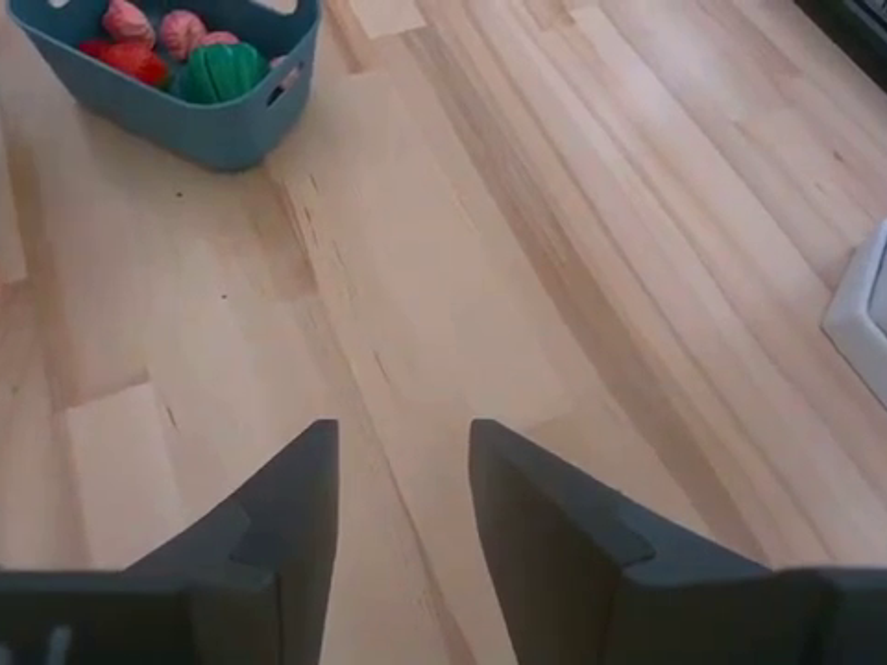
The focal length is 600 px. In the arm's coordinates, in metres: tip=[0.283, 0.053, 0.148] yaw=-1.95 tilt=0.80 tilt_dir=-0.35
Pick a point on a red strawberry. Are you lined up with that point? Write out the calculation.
Red strawberry: pixel (128, 56)
Spot straight below the gripper: (390, 545)
Error right in the picture: about -0.144 m
Error up in the picture: about 0.257 m
Picture right, in the arm's axes = (cos(yaw), sin(yaw)) = (cos(-1.95), sin(-1.95)) = (-0.370, -0.929)
Picture up, in the arm's axes = (-sin(yaw), cos(yaw)) = (0.929, -0.370)
Move = error right * picture right + error up * picture up = -0.144 * (-0.370, -0.929) + 0.257 * (0.929, -0.370) = (0.292, 0.039) m
Goal = tip + move = (0.283, 0.053) + (0.292, 0.039) = (0.575, 0.092) m
Length of the move = sqrt(0.292^2 + 0.039^2) = 0.295 m
Lined up (within 0.02 m)? 0.295 >= 0.02, so no
